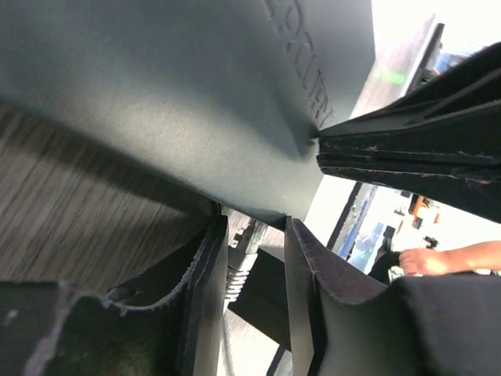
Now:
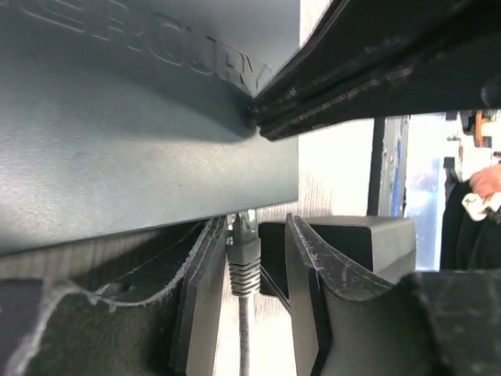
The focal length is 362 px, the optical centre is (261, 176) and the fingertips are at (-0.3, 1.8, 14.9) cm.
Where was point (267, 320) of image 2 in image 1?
[240, 333]
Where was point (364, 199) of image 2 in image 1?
[326, 241]
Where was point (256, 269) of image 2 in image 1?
[242, 280]
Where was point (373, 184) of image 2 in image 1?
[336, 231]
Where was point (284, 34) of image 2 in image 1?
[351, 94]
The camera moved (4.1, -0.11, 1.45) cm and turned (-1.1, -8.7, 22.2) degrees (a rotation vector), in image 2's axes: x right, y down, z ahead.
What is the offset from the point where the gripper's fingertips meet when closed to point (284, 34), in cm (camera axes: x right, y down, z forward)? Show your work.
Match in image 1: (351, 94)
Lens distortion: small
With the camera's turn undone = (351, 94) rotated by (1.1, 8.7, -22.2) degrees = (369, 43)
Shift in x = 369 - 284 = 85 px
Pixels from centre = 369 - 261 = 108 px
Depth = (focal length · move right - pixels from centre · move ahead) / shift = (362 · 4.1 - 108 · 1.45) / 85 = (1484.2 - 156.6) / 85 = 1327.6 / 85 = 15.6 cm
Right of the camera = (x - centre x) · depth / focal length = (284 - 261) · 15.6 / 362 = 1.0 cm
Down from the camera = (y - centre y) · depth / focal length = (34 - 176) · 15.6 / 362 = -6.1 cm
Offset = (right, down, depth) - fingertips = (1.0, -6.1, 15.6) - (-0.3, 1.8, 14.9) = (1.3, -7.9, 0.7) cm
Would closing now pinch that exact spot? no
